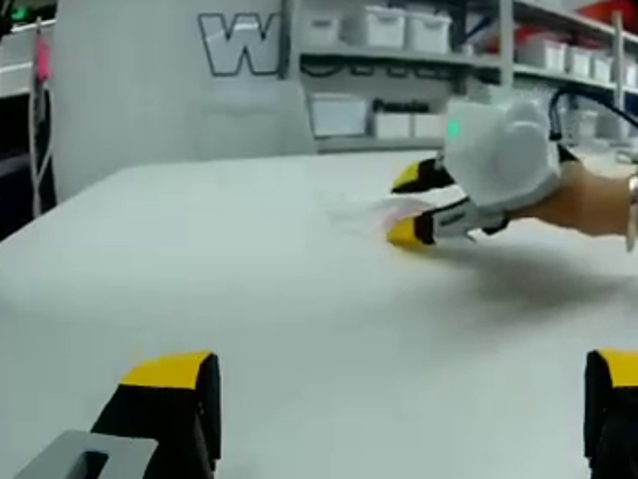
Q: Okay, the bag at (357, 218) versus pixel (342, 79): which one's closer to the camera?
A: The bag at (357, 218).
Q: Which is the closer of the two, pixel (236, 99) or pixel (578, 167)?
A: Pixel (578, 167).
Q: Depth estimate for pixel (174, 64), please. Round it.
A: About 2.4 meters.
